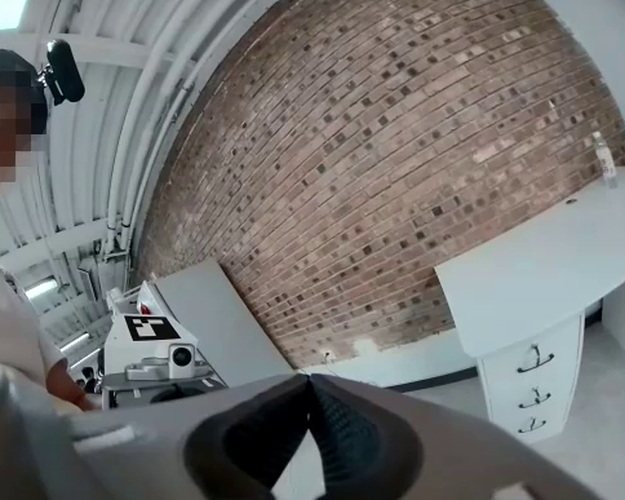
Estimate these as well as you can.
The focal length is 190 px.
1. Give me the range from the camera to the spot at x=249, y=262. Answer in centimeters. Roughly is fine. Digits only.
137
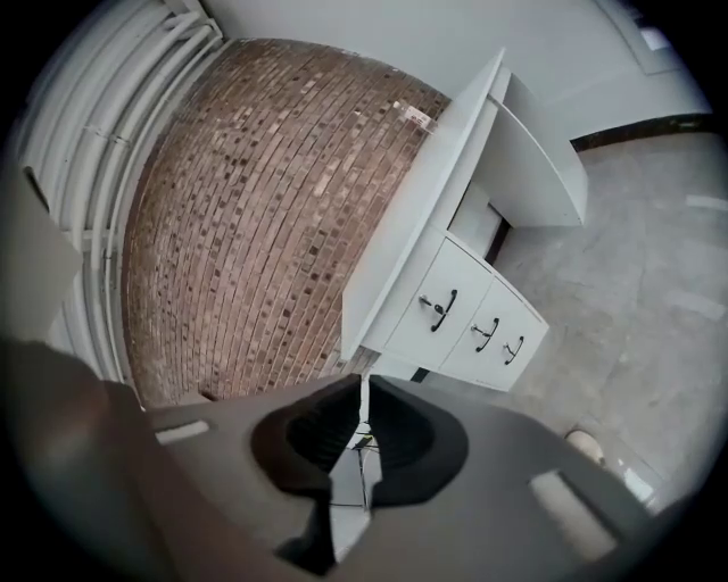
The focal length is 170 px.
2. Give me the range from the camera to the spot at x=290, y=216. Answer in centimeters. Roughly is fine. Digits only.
81
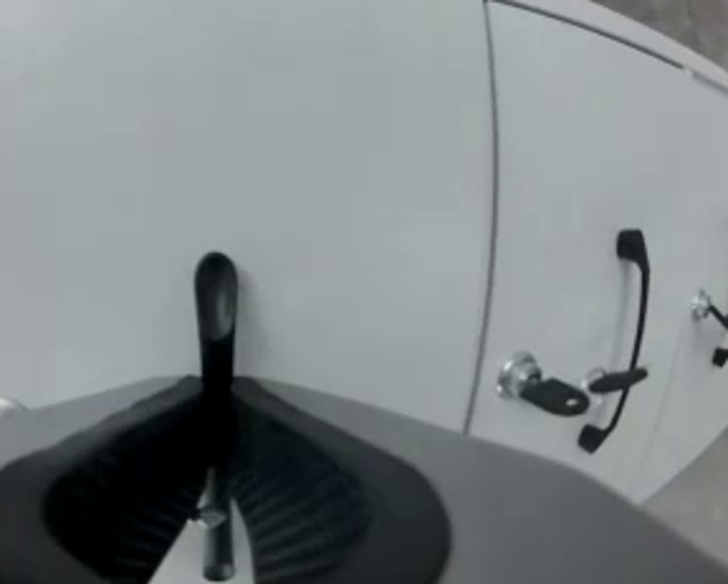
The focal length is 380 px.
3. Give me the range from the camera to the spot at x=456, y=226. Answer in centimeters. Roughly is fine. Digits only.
14
